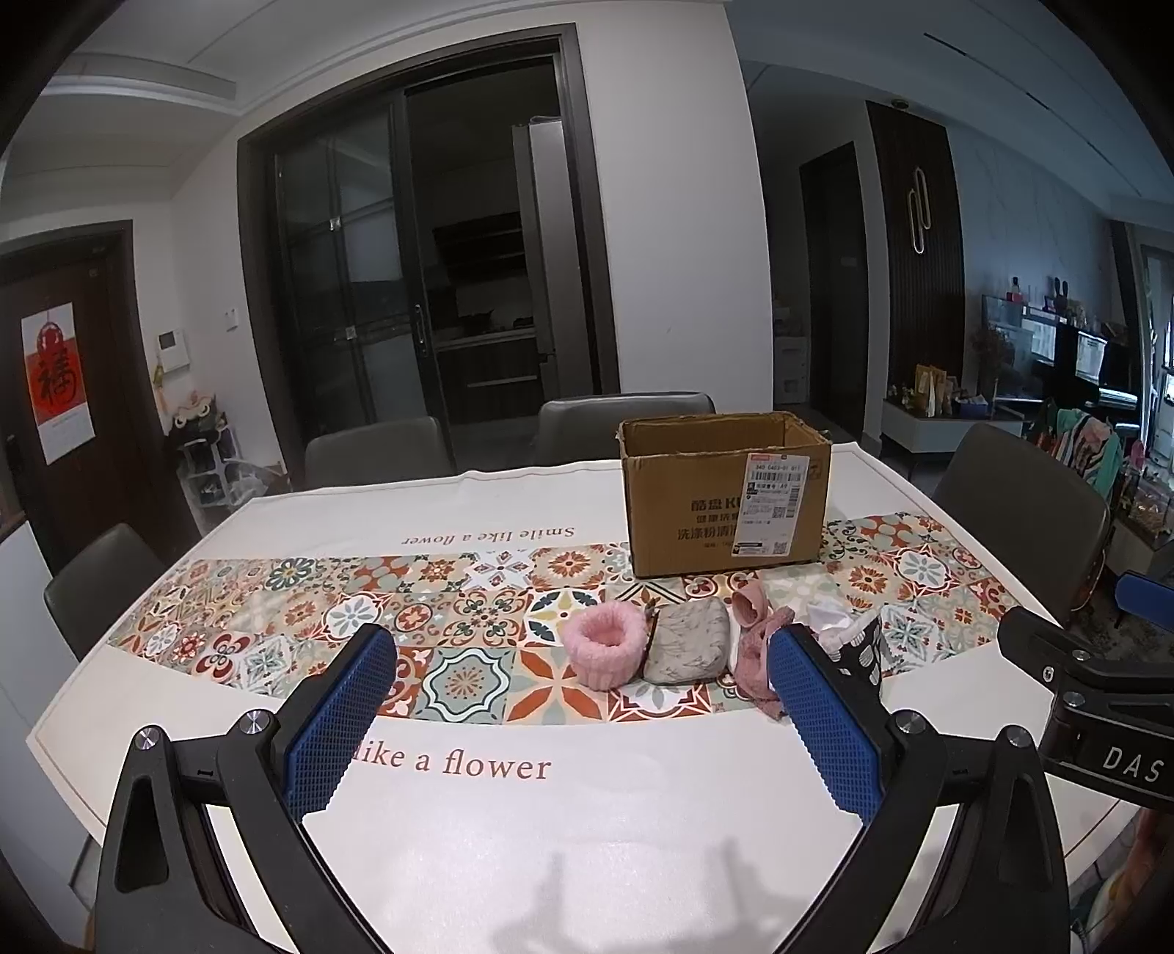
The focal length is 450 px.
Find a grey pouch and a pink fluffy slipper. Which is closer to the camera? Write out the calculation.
Grey pouch: pixel (690, 637), depth ≈ 39.9 cm
Pink fluffy slipper: pixel (617, 654), depth ≈ 35.9 cm
Compare the depths: 35.9 < 39.9
Answer: pink fluffy slipper
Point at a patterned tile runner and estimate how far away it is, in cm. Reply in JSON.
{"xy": [475, 621], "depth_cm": 48.2}
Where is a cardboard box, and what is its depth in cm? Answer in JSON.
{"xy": [687, 475], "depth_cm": 45.7}
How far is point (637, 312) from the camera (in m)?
1.48
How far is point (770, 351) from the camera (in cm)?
151.0
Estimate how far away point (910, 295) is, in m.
1.94
